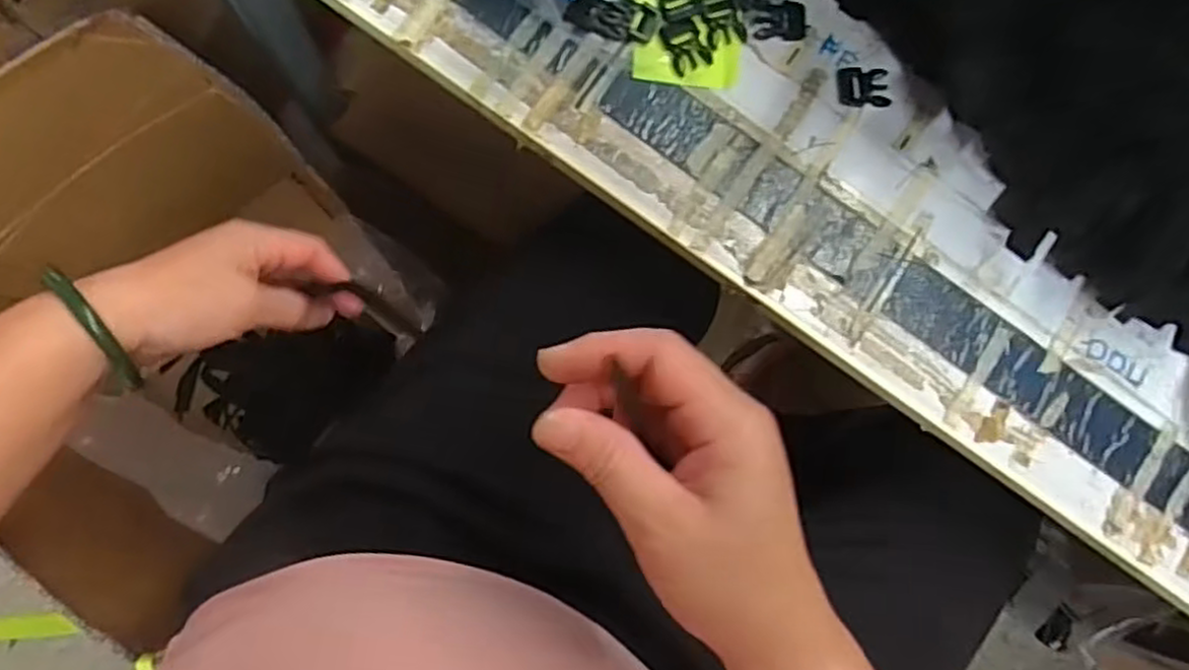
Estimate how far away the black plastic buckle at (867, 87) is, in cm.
42.7
